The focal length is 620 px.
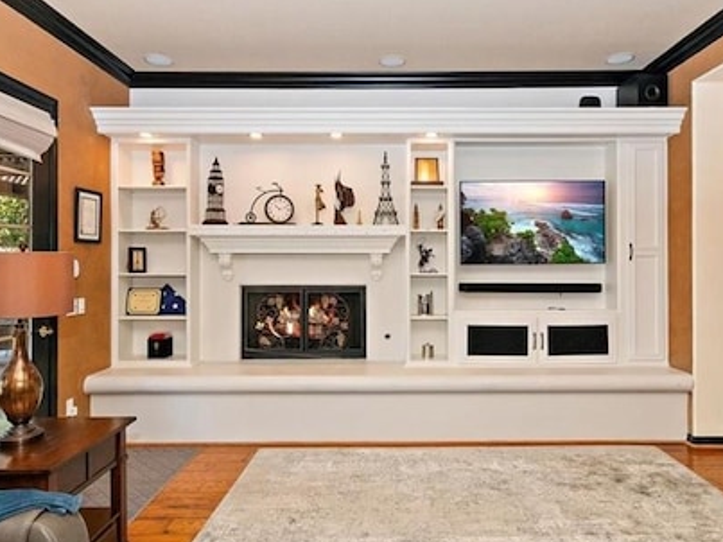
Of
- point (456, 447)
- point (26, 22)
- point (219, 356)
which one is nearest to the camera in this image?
point (26, 22)

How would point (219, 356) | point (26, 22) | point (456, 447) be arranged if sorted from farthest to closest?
1. point (219, 356)
2. point (456, 447)
3. point (26, 22)

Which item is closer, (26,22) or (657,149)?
(26,22)

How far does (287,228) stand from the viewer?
189 inches

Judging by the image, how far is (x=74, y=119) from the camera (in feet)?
13.9

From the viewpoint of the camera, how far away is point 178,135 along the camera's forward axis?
15.6ft

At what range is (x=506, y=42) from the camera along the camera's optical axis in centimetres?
418

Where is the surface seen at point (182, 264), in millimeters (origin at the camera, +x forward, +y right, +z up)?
(5015, -1431, 53)

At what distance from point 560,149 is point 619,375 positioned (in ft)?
6.15

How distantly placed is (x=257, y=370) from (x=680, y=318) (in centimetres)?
315

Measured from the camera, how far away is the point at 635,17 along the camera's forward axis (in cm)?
372

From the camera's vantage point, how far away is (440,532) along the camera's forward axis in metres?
2.98

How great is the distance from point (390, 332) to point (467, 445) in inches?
45.3

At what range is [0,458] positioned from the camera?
7.60ft

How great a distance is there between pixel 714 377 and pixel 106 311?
4443 millimetres

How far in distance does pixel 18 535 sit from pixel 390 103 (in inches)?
156

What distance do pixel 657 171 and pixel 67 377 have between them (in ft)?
14.6

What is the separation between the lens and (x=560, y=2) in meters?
3.53

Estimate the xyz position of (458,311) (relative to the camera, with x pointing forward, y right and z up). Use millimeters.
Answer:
(4762, 759, -313)

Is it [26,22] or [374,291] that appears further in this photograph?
[374,291]

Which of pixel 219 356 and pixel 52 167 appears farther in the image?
pixel 219 356

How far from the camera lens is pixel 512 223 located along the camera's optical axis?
15.8ft

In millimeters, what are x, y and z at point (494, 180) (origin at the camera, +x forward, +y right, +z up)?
(4954, 1087, 740)
